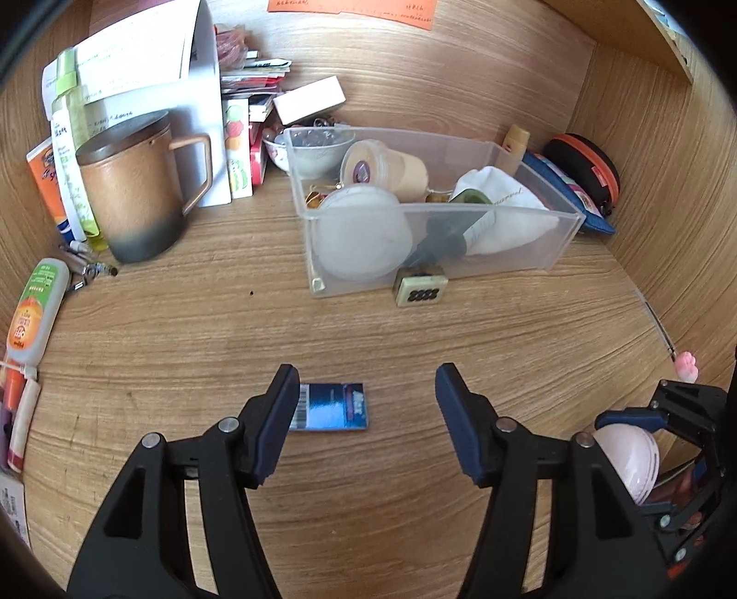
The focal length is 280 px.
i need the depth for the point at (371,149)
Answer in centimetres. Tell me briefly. Seen from the camera, the point at (371,149) lies at a depth of 22.1 centimetres.
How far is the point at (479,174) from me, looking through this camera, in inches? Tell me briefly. In this image, the depth of the point at (479,174) is roughly 10.2 inches.
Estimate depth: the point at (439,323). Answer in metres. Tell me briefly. The camera is separated from the point at (439,323) by 0.197 metres.
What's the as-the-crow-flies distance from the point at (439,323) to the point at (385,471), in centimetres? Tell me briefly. Measured point to point, the point at (439,323) and the point at (385,471) are 10.8 centimetres apart.
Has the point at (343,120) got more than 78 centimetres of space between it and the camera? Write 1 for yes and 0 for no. 0
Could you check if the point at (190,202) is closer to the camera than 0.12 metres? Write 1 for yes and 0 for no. 0
